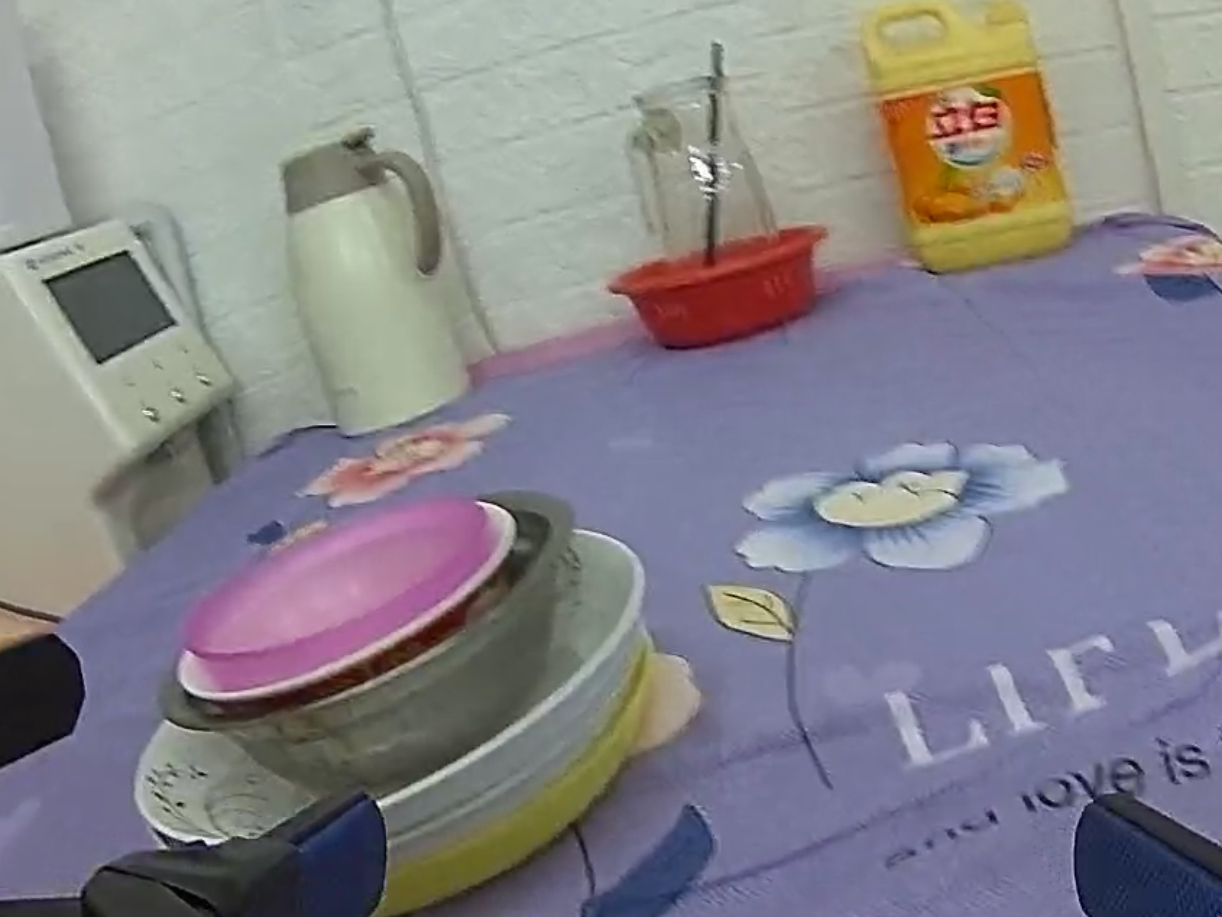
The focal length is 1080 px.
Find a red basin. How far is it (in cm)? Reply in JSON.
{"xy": [722, 287], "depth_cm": 80.4}
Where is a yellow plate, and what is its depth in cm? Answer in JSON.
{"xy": [519, 836], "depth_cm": 27.4}
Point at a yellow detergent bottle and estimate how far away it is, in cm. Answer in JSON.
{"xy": [968, 135], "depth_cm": 82.9}
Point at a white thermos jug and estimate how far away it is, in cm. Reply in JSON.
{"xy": [368, 287], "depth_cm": 86.0}
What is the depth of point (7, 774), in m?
0.413
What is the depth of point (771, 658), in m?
0.353
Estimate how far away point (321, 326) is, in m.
0.875
